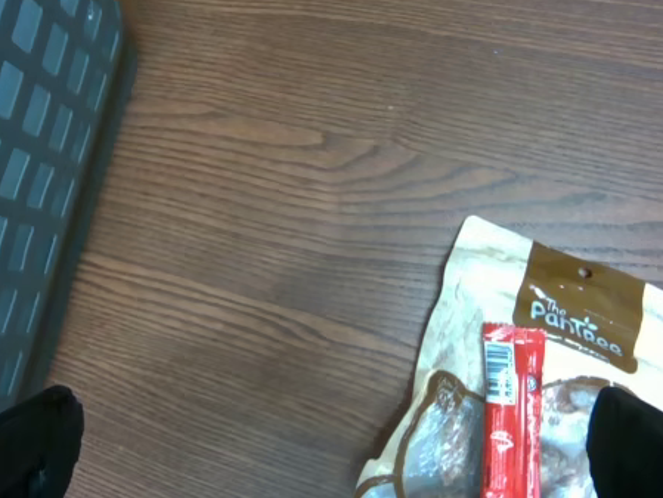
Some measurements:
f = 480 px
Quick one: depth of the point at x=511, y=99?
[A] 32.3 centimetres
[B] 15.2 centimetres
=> [A]
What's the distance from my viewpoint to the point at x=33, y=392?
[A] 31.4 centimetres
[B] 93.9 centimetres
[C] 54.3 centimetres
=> [A]
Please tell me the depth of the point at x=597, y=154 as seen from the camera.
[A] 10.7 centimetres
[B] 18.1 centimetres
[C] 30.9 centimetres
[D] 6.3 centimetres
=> [C]
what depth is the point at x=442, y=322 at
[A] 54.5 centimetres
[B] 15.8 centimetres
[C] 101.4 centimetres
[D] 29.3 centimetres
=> [D]
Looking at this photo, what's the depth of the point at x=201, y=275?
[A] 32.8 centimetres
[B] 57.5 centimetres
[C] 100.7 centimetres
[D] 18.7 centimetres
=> [A]
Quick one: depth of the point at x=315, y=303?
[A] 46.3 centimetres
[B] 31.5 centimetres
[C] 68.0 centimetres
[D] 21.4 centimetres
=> [B]
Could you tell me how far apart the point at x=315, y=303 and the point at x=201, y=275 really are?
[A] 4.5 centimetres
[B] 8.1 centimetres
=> [B]
